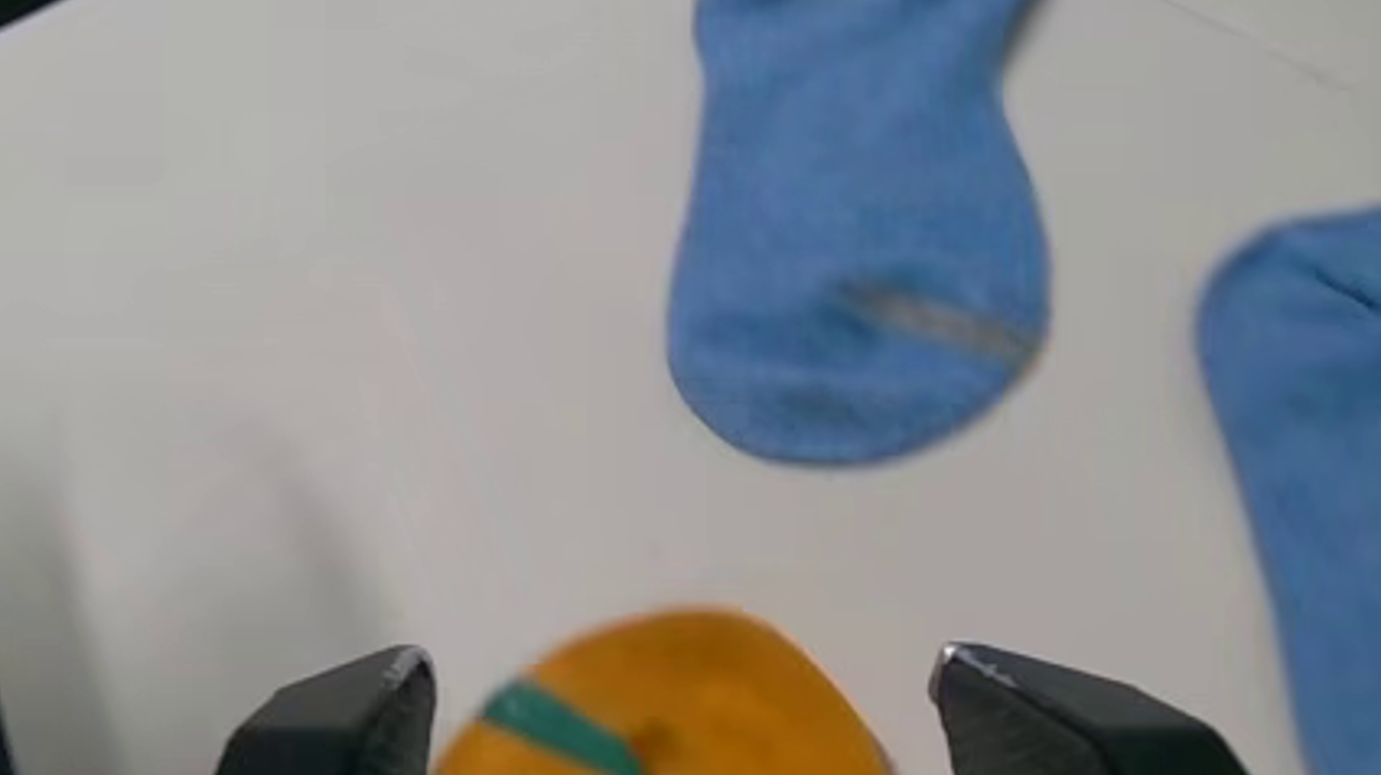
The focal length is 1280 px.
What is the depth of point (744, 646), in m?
0.21
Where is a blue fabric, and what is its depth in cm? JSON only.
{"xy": [864, 268], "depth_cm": 27.1}
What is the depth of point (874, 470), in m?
0.24
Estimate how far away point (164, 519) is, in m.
0.30
